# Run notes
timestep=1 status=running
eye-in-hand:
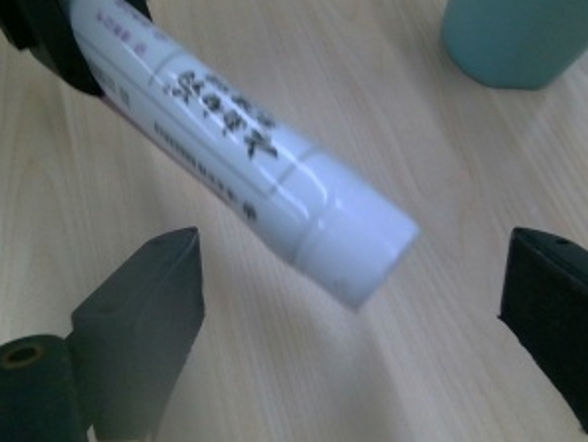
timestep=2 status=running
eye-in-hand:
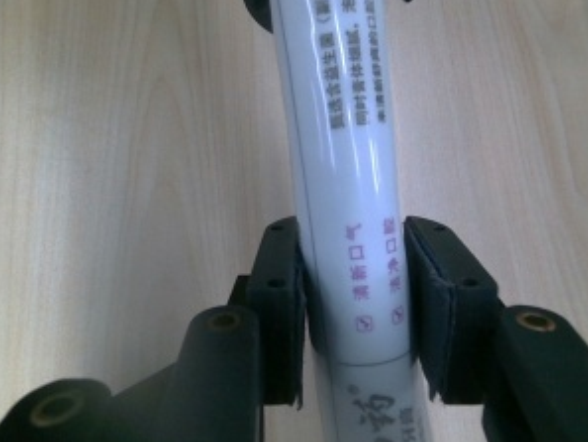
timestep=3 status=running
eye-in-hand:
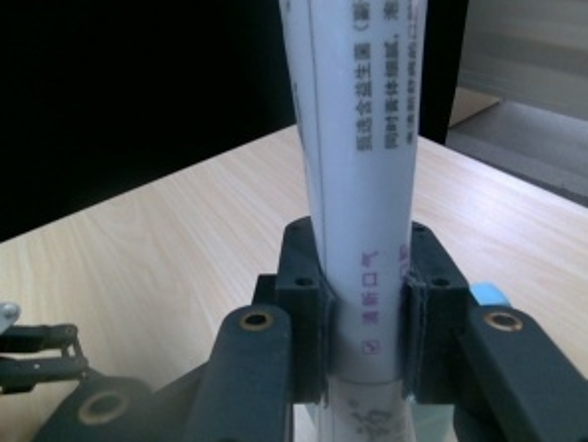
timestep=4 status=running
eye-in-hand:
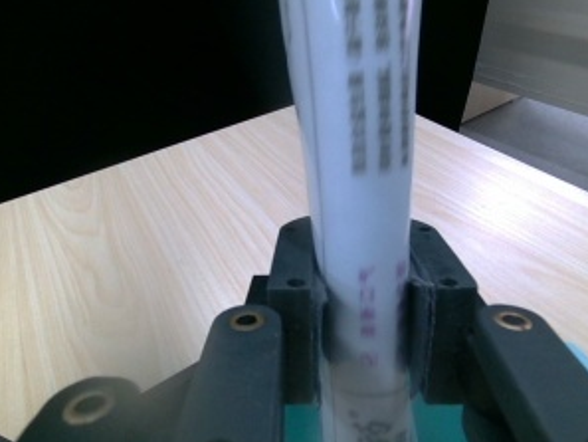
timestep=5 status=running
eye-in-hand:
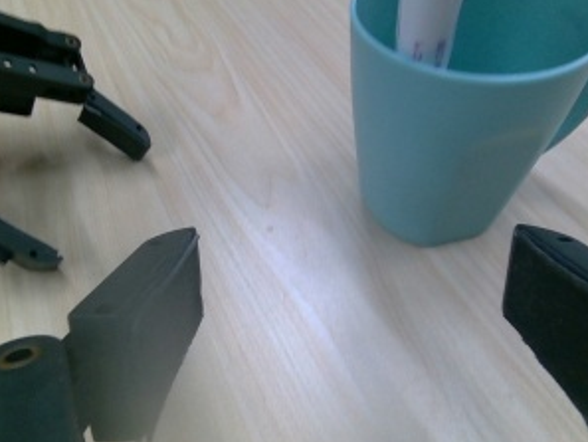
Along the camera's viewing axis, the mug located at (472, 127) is 0.136 meters out.
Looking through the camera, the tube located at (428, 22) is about 0.123 meters away.
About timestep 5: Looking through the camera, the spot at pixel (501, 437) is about 0.153 meters away.
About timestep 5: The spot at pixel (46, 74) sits 0.222 meters from the camera.
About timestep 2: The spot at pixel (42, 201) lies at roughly 0.167 meters from the camera.
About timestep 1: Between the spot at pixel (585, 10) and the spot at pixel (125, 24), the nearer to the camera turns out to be the spot at pixel (125, 24).
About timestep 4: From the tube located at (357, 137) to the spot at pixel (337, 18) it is 0.018 meters.
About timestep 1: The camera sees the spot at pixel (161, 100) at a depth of 0.112 meters.
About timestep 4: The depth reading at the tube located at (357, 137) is 0.071 meters.
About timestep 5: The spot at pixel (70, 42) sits 0.237 meters from the camera.
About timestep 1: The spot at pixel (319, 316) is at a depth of 0.167 meters.
